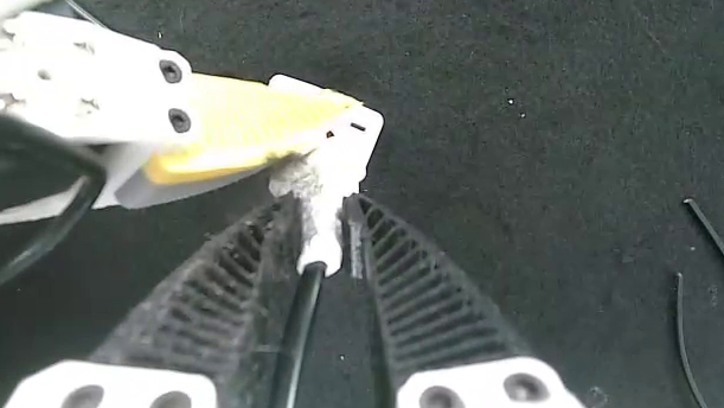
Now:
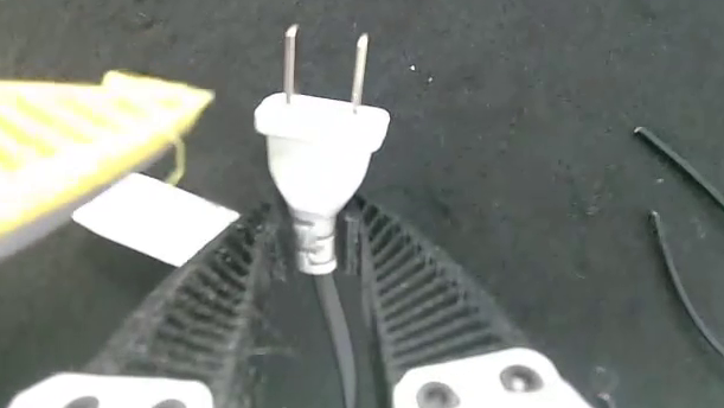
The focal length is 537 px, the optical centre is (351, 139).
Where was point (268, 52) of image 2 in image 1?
[394, 61]
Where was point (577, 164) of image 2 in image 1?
[627, 218]
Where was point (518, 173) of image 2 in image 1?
[574, 213]
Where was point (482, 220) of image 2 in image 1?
[534, 244]
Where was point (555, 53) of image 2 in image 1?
[635, 118]
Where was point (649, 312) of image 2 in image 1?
[650, 355]
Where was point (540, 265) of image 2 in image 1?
[572, 293]
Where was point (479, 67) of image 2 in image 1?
[567, 114]
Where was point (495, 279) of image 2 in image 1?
[531, 295]
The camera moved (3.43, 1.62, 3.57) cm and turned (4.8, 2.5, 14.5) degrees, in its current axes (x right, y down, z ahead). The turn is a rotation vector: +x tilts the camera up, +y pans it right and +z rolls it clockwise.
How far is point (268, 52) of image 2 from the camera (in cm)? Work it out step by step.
Match in image 1: (394, 61)
Lens distortion: small
With the camera's turn undone = (394, 61) rotated by (-4.8, -2.5, -14.5) degrees = (355, 101)
Shift in x = 355 - 268 = 87 px
Pixels from centre = 355 - 351 = 4 px
Depth = (focal length * move right - pixels from centre * move ahead) / shift = (537 * 3.43 - 4 * 3.57) / 87 = (1841.91 - 14.28) / 87 = 1827.63 / 87 = 21.0 cm
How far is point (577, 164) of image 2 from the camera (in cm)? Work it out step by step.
Match in image 1: (627, 218)
Lens distortion: small
With the camera's turn undone = (627, 218) rotated by (-4.8, -2.5, -14.5) degrees = (617, 193)
Shift in x = 617 - 577 = 40 px
Pixels from centre = 617 - 351 = 266 px
Depth = (focal length * move right - pixels from centre * move ahead) / shift = (537 * 3.43 - 266 * 3.57) / 40 = (1841.91 - 949.62) / 40 = 892.29 / 40 = 22.3 cm
